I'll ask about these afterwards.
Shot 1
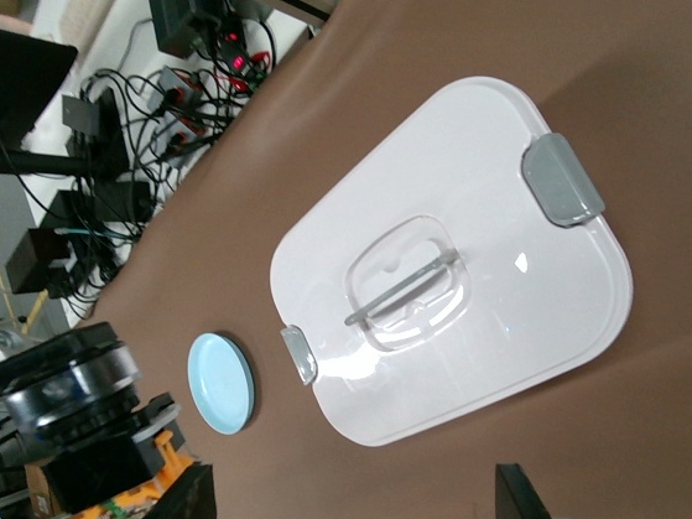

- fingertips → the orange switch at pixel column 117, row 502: 17.2 centimeters
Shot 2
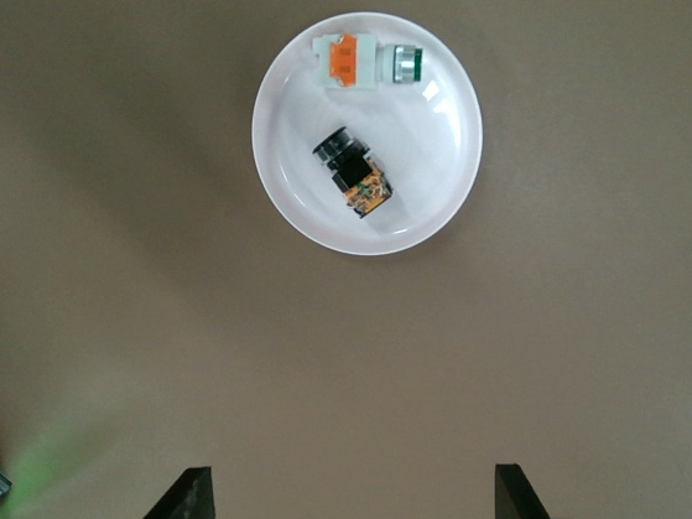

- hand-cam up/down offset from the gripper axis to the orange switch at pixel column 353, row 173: up: 13.3 centimeters
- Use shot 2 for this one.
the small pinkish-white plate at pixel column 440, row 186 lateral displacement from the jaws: right: 5.8 centimeters
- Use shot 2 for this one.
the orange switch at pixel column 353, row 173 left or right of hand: left
